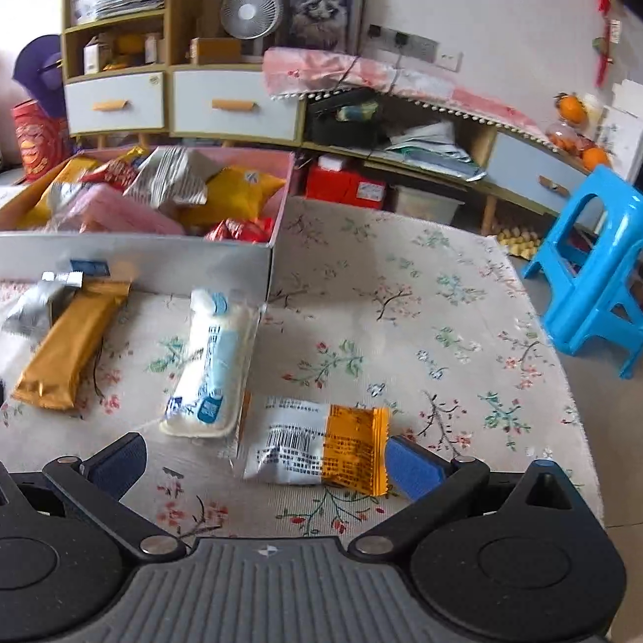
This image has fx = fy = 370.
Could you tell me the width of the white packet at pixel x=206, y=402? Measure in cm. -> around 3.3 centimeters
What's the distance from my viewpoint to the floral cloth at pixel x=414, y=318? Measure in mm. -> around 249 millimeters
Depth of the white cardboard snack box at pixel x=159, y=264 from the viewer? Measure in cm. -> around 22.1 centimeters
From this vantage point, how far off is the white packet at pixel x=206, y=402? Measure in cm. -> around 16.0 centimeters
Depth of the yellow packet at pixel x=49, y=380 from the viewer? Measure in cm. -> around 17.2 centimeters
